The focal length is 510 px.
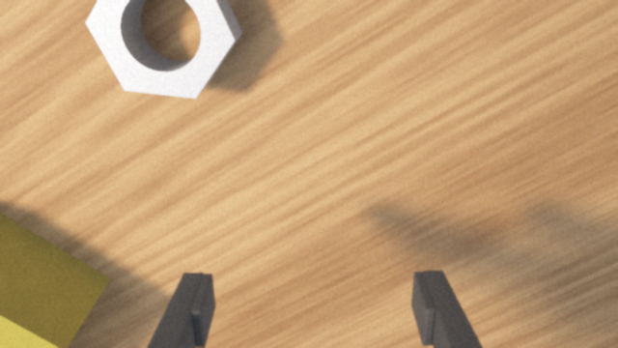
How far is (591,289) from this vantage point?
0.693 ft

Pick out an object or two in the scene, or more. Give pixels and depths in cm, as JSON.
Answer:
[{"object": "nut", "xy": [153, 67], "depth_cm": 15.9}]

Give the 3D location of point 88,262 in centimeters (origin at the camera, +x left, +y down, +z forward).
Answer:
(9.0, 3.6, 20.6)

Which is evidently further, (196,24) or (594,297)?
(594,297)

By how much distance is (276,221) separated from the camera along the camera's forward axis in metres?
0.199

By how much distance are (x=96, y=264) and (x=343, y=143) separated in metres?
0.112

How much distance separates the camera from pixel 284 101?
18.1cm

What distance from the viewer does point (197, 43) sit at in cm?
17.3

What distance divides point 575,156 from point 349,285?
101 millimetres

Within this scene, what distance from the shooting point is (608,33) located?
172mm

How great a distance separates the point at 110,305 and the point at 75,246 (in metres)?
0.030

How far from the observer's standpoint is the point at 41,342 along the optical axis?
16.8cm

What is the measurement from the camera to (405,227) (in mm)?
200

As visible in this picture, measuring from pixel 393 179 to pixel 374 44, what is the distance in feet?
0.167

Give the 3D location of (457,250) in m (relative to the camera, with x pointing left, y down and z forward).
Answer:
(-0.060, 0.031, 0.204)

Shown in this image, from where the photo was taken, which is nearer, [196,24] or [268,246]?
[196,24]

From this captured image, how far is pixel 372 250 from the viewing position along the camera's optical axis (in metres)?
0.204
